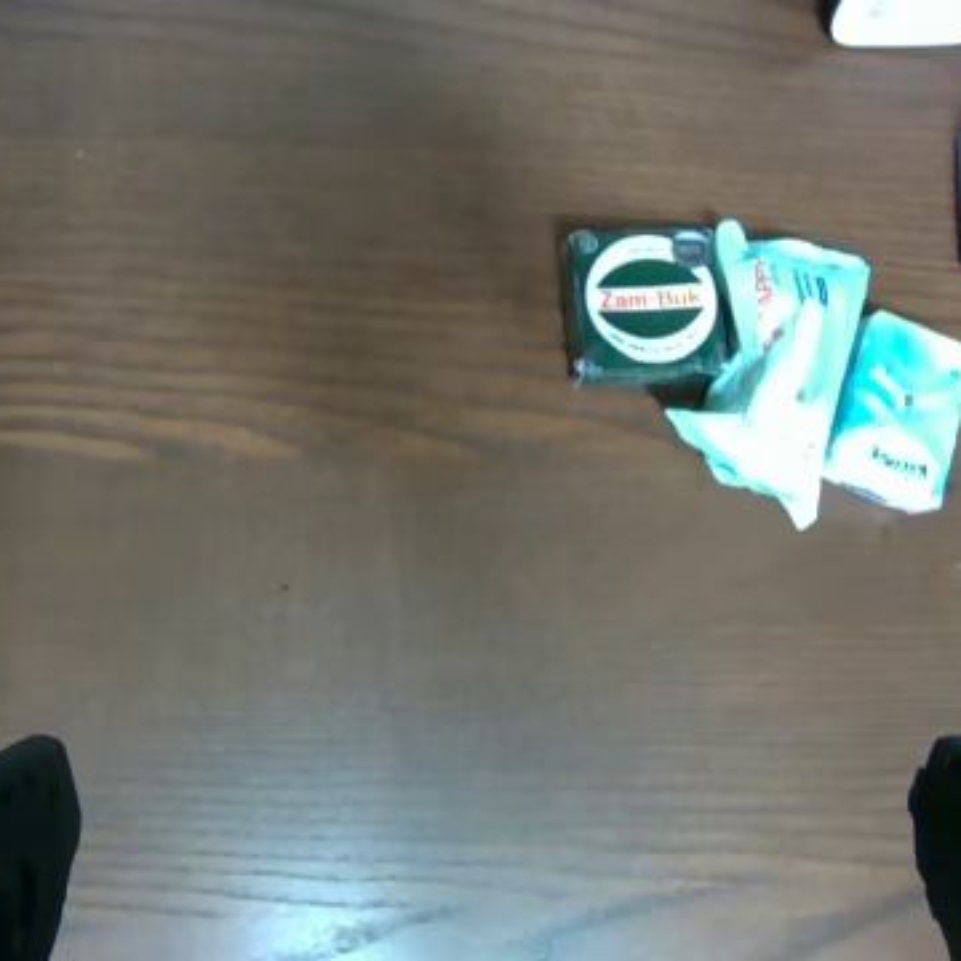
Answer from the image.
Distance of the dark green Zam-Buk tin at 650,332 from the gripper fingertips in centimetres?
Looks like 29.0 centimeters.

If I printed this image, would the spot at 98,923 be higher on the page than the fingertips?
No.

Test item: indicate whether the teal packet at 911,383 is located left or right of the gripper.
For the teal packet at 911,383, it's right.

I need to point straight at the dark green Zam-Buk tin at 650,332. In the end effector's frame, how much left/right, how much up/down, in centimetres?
It's 6.8 centimeters right and 3.0 centimeters down.

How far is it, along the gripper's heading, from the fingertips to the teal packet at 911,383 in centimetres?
Approximately 27.4 centimeters.

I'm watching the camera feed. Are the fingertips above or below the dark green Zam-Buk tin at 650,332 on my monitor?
In the image, the fingertips are below the dark green Zam-Buk tin at 650,332.

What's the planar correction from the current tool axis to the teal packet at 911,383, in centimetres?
It's 17.8 centimeters right and 4.9 centimeters down.

